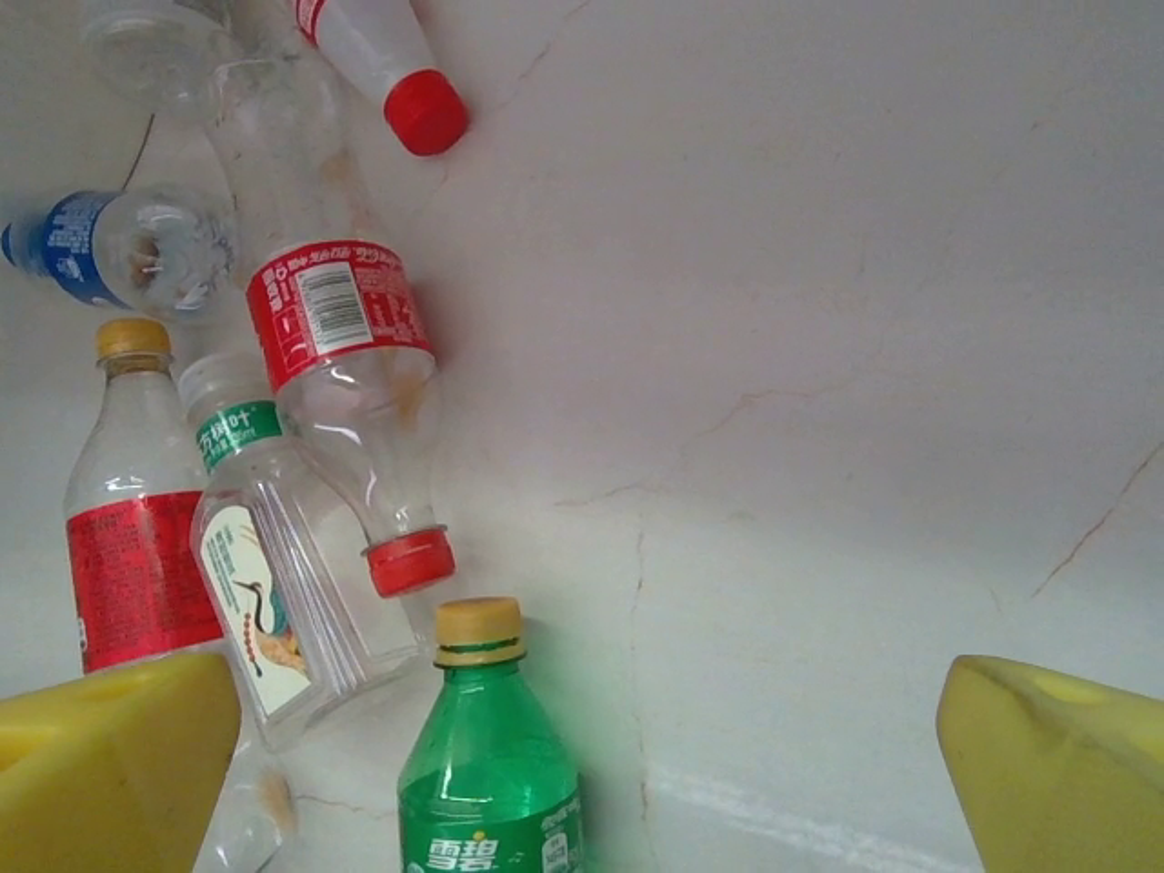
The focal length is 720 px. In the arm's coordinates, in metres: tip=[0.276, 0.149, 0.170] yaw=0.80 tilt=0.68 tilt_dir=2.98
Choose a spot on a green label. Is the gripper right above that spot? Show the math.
Green label: at (539, 844)
Spot straight below the gripper: (785, 574)
Offset right in the image ≈ -0.069 m
Offset up in the image ≈ -0.082 m
Image right, in the arm's axes = (cos(yaw), sin(yaw)) = (cos(0.80), sin(0.80)) = (0.697, 0.717)
Image up, in the arm's axes = (-sin(yaw), cos(yaw)) = (-0.717, 0.697)
Move = offset right · image right + offset up · image up = -0.069 · (0.697, 0.717) + (-0.082) · (-0.717, 0.697) = (0.011, -0.107) m
Goal = tip + move = (0.276, 0.149) + (0.011, -0.107) = (0.287, 0.042) m
Distance to move = √(0.011² + (-0.107)²) = 0.108 m
Lined up (within 0.02 m)? 0.108 ≥ 0.02, so no
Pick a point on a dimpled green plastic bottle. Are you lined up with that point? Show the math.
Dimpled green plastic bottle: at (486, 790)
Spot straight below the gripper: (785, 574)
Offset right in the image ≈ -0.083 m
Offset up in the image ≈ -0.065 m
Image right, in the arm's axes = (cos(yaw), sin(yaw)) = (cos(0.80), sin(0.80)) = (0.697, 0.717)
Image up, in the arm's axes = (-sin(yaw), cos(yaw)) = (-0.717, 0.697)
Move = offset right · image right + offset up · image up = -0.083 · (0.697, 0.717) + (-0.065) · (-0.717, 0.697) = (-0.011, -0.105) m
Goal = tip + move = (0.276, 0.149) + (-0.011, -0.105) = (0.265, 0.044) m
Distance to move = √((-0.011)² + (-0.105)²) = 0.106 m
Lined up (within 0.02 m)? 0.106 ≥ 0.02, so no
